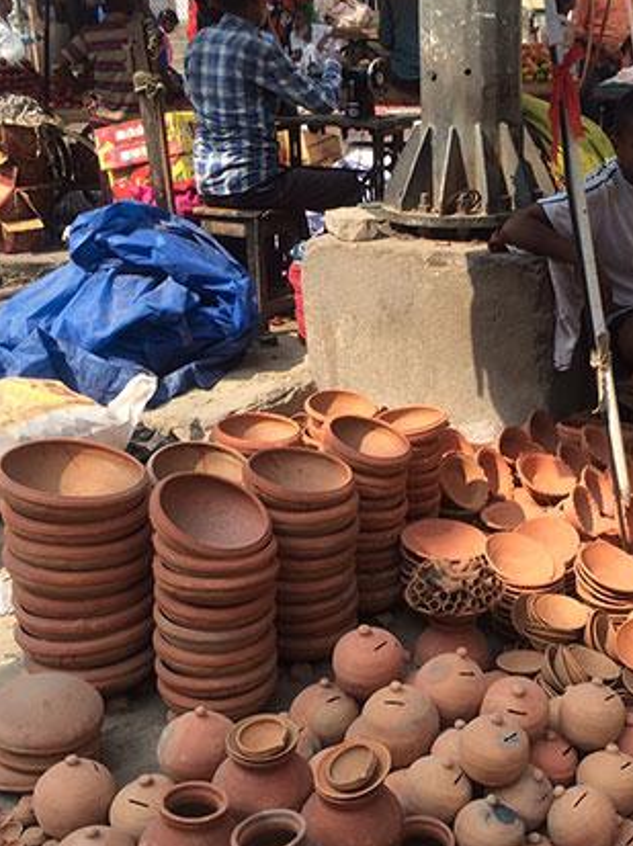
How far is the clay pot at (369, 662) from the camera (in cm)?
257.4
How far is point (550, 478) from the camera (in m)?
3.729
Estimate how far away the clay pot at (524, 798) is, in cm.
224.8
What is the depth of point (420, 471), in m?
3.338
